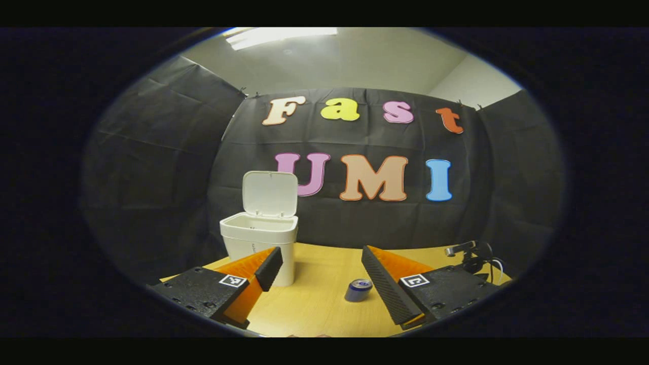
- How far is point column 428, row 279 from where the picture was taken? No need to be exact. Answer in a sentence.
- The distance from the camera to point column 428, row 279 comes out to 6 centimetres.
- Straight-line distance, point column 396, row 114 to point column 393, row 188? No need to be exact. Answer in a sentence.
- A straight line from point column 396, row 114 to point column 393, row 188 would be 50 centimetres long.
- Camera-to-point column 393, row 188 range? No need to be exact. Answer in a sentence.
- Point column 393, row 188 has a depth from the camera of 76 centimetres.
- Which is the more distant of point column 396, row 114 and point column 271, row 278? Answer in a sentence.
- Out of point column 396, row 114 and point column 271, row 278, the one further from the camera is point column 396, row 114.
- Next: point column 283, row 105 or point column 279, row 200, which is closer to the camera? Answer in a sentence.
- Between point column 283, row 105 and point column 279, row 200, the lens is nearest to point column 279, row 200.
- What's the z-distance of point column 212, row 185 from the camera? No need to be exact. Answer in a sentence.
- The range from the camera to point column 212, row 185 is 88 centimetres.
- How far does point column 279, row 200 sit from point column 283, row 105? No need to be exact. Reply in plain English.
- Straight-line distance, point column 283, row 105 to point column 279, row 200: 79 centimetres.
